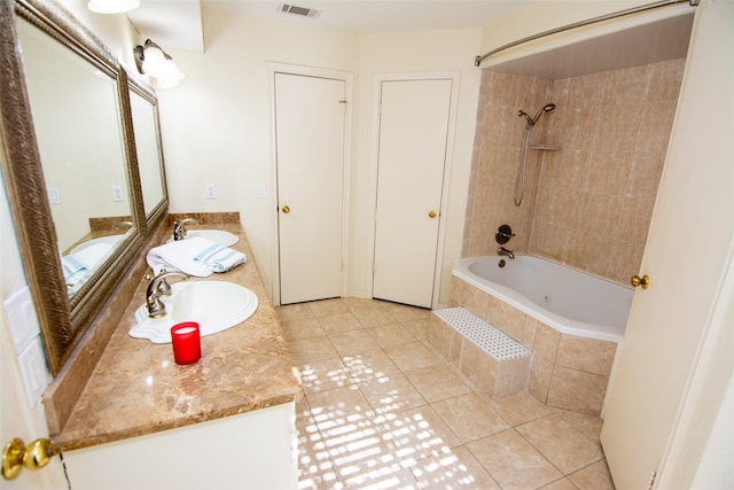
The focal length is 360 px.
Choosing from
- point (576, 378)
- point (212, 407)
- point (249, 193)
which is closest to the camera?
point (212, 407)

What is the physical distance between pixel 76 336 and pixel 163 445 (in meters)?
0.35

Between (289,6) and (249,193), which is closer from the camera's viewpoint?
(289,6)

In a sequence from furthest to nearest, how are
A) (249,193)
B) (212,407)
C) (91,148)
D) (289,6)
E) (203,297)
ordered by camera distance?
(249,193)
(289,6)
(203,297)
(91,148)
(212,407)

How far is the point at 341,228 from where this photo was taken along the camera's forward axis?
333 centimetres

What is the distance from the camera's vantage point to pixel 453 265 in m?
3.15

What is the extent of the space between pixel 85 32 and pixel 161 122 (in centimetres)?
158

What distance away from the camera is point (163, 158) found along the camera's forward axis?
255 cm

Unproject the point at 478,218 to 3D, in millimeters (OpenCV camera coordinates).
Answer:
(960, -226, 3072)

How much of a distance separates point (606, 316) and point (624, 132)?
134 centimetres

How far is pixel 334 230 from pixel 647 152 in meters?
2.44

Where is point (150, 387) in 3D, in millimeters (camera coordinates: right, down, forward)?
(-563, 370, 932)

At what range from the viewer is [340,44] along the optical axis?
2.92 metres

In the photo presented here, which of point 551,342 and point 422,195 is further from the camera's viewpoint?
point 422,195

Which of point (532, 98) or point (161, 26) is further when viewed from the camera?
point (532, 98)

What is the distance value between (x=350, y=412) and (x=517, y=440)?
0.89 metres

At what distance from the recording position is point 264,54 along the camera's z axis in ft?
8.98

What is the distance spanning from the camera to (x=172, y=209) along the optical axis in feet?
8.94

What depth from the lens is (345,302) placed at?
3.42 metres

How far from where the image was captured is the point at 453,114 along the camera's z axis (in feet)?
9.52

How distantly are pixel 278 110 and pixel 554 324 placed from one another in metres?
2.49

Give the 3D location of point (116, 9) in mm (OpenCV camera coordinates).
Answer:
(-788, -739, 1126)

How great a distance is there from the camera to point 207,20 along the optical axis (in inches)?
99.3
